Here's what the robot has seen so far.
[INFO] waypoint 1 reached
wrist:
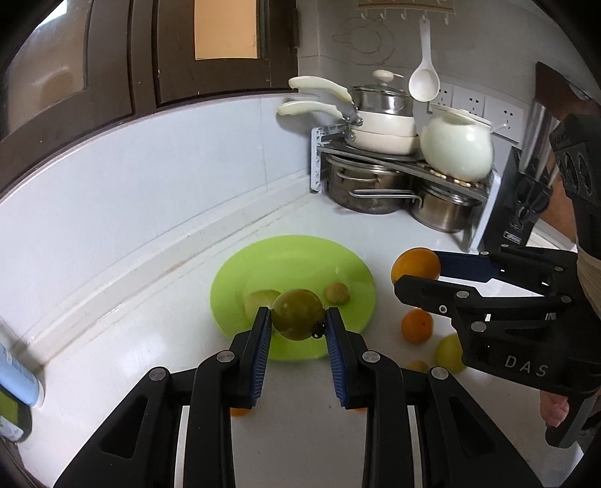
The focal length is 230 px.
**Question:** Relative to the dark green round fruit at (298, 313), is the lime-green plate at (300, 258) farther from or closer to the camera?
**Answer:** farther

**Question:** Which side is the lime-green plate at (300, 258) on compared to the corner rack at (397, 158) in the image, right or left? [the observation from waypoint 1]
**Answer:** left

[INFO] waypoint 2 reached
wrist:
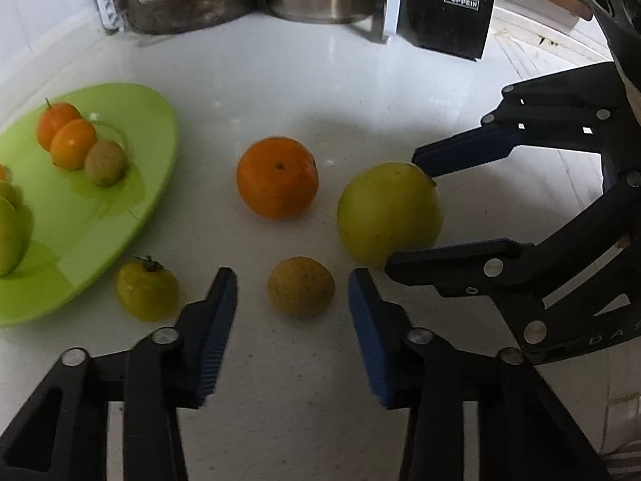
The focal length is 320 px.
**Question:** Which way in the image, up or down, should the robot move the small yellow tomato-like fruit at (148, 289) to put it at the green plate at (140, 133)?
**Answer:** up

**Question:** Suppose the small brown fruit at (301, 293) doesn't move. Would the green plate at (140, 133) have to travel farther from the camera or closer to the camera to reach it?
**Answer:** closer

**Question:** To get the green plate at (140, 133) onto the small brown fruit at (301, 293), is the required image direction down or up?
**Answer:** down

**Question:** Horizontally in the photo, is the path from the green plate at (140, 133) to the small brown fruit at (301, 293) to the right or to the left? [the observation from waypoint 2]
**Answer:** right

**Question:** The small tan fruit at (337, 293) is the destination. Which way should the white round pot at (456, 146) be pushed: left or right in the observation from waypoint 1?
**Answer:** left

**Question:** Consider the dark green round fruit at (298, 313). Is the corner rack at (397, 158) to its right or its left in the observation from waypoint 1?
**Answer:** right

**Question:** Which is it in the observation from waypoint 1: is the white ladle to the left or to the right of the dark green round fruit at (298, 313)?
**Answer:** right

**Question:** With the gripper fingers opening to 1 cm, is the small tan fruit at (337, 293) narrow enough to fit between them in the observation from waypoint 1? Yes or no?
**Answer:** no

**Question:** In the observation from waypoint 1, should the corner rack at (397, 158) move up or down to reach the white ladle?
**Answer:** up

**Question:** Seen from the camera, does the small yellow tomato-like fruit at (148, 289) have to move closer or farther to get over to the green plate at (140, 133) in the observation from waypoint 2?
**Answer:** farther

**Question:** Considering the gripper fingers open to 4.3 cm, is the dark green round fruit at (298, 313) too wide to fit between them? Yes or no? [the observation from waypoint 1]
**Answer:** no

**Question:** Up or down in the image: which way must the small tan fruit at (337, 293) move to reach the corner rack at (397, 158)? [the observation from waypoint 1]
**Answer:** up

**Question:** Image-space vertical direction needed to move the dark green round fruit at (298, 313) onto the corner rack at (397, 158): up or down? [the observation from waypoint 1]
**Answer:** up

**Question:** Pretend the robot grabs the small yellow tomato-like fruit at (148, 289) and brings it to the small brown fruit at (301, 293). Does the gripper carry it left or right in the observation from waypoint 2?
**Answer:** right

